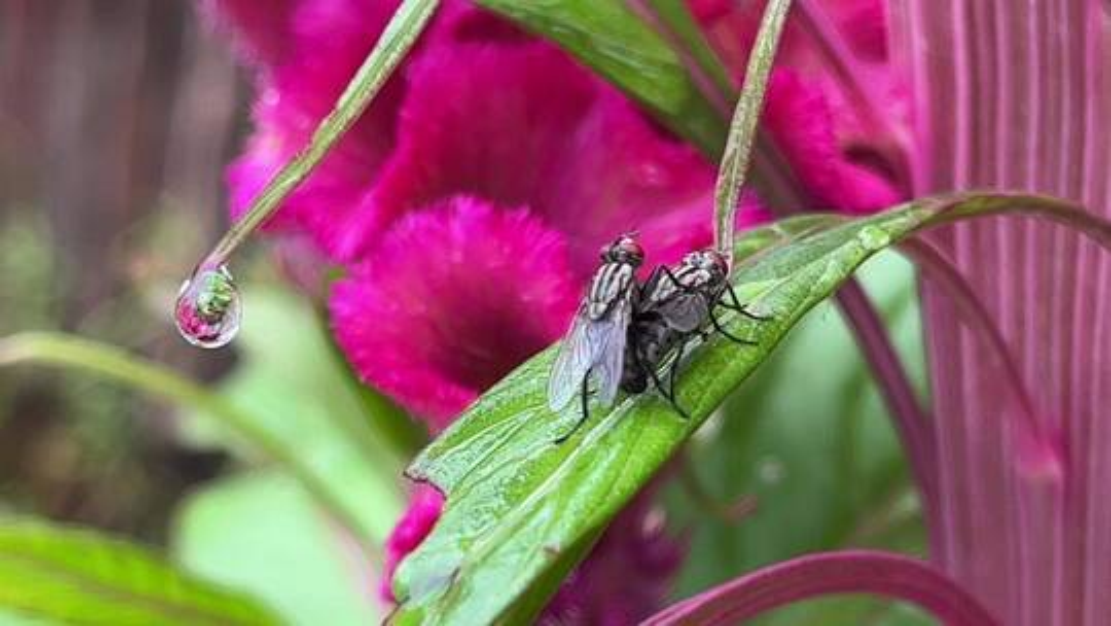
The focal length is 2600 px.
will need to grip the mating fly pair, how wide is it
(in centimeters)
about 0.9 cm
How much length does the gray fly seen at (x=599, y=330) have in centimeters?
about 1.0 cm
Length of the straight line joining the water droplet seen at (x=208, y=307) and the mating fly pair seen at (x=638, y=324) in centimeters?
about 2.4 cm
